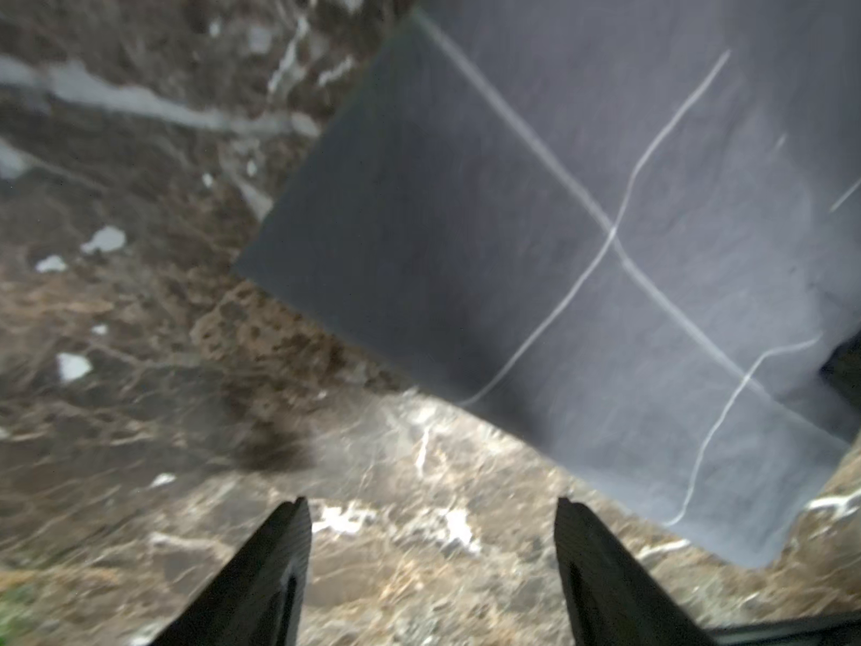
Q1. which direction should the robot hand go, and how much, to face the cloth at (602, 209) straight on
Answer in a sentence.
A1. Adjust 1.6 in right and 2.8 in up.

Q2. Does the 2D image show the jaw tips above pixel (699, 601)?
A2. Yes.

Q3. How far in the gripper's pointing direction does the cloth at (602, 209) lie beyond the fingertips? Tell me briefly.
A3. Something like 1.1 in.

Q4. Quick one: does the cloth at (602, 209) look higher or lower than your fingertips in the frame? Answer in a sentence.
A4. In the frame, the cloth at (602, 209) appears higher than the fingertips.

